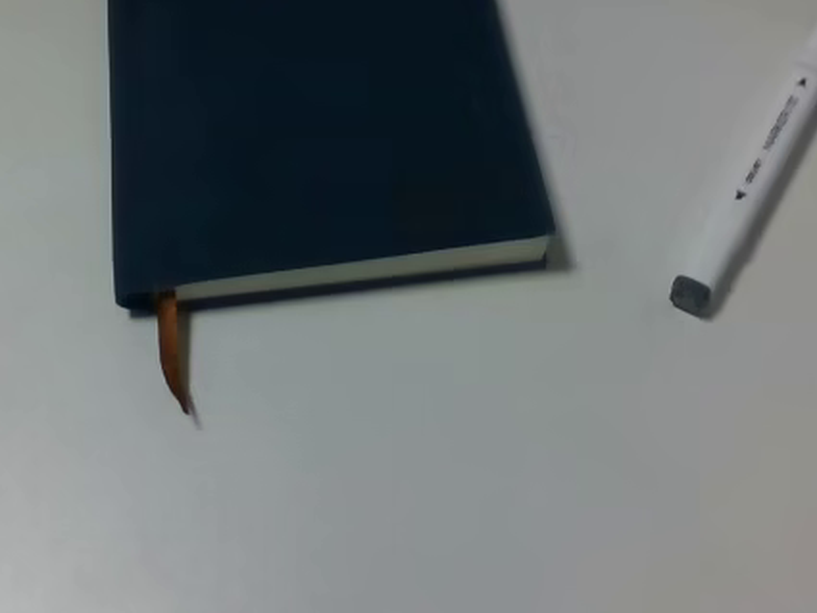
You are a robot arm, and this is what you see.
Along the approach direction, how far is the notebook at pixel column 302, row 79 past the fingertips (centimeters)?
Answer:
About 33.5 cm along the axis.
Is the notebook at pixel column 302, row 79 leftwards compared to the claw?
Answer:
Yes
